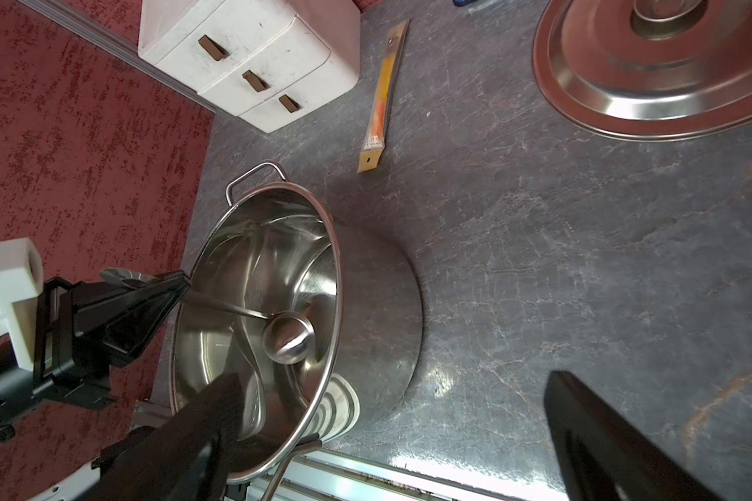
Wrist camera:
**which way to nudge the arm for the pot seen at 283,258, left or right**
Left for the pot seen at 283,258.

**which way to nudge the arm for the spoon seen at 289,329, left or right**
Left for the spoon seen at 289,329.

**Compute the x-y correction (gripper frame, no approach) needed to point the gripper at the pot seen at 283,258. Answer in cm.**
Move 16.1cm to the left and 19.0cm down.

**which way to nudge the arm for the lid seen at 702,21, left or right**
Right for the lid seen at 702,21.

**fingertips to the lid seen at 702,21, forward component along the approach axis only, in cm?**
29.6cm in the pointing direction.

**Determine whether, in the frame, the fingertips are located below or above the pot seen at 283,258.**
In the frame, the fingertips are below the pot seen at 283,258.

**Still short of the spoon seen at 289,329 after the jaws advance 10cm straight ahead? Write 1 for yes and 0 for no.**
1

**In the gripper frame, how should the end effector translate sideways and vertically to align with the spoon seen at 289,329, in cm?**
Shift 14.3cm to the left and 25.8cm down.

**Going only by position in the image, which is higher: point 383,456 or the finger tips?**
The finger tips are higher in the image.

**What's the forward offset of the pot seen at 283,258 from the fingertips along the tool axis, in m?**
Looks like 0.340m.

